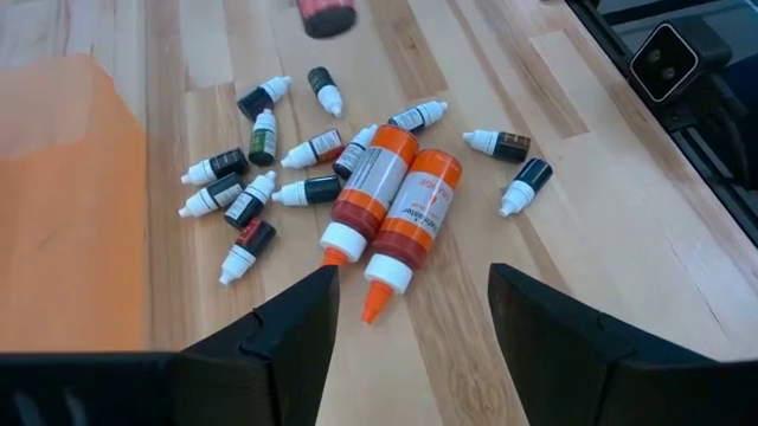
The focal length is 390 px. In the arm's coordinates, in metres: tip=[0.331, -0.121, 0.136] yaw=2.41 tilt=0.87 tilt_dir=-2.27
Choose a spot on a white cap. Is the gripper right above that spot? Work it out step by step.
White cap: pixel (344, 238)
Where the gripper would land: (408, 364)
Error right in the picture ~ -0.038 m
Error up in the picture ~ 0.069 m
Picture right, in the arm's axes = (cos(yaw), sin(yaw)) = (cos(2.41), sin(2.41)) = (-0.744, 0.668)
Picture up, in the arm's axes = (-sin(yaw), cos(yaw)) = (-0.668, -0.744)
Move = error right * picture right + error up * picture up = -0.038 * (-0.744, 0.668) + 0.069 * (-0.668, -0.744) = (-0.018, -0.077) m
New position = tip + move = (0.331, -0.121) + (-0.018, -0.077) = (0.313, -0.198) m
Distance to move = sqrt((-0.018)**2 + (-0.077)**2) = 0.079 m
Lined up (within 0.02 m)? 0.079 >= 0.02, so no
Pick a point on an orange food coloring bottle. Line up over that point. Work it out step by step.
Orange food coloring bottle: pixel (409, 230)
Where the gripper would land: (408, 364)
Error right in the picture ~ 0.002 m
Error up in the picture ~ 0.071 m
Picture right, in the arm's axes = (cos(yaw), sin(yaw)) = (cos(2.41), sin(2.41)) = (-0.744, 0.668)
Picture up, in the arm's axes = (-sin(yaw), cos(yaw)) = (-0.668, -0.744)
Move = error right * picture right + error up * picture up = 0.002 * (-0.744, 0.668) + 0.071 * (-0.668, -0.744) = (-0.049, -0.051) m
New position = tip + move = (0.331, -0.121) + (-0.049, -0.051) = (0.282, -0.172) m
Distance to move = sqrt((-0.049)**2 + (-0.051)**2) = 0.071 m
Lined up to begin with (within 0.02 m)? 0.071 >= 0.02, so no
